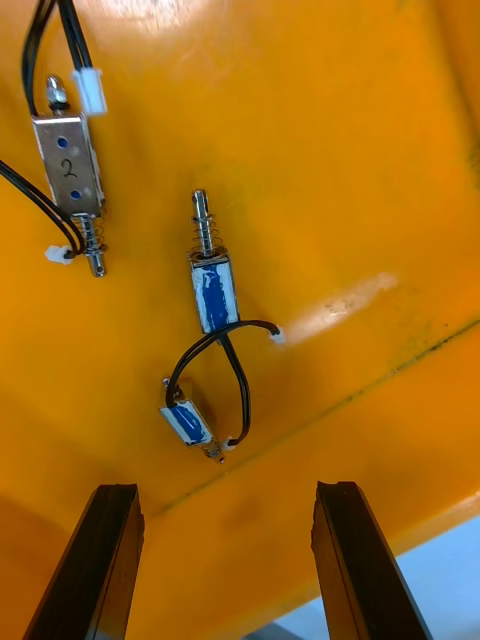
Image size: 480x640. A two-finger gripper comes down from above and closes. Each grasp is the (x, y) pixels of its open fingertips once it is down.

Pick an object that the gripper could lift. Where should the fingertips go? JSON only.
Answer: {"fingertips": [[149, 348], [292, 358]]}

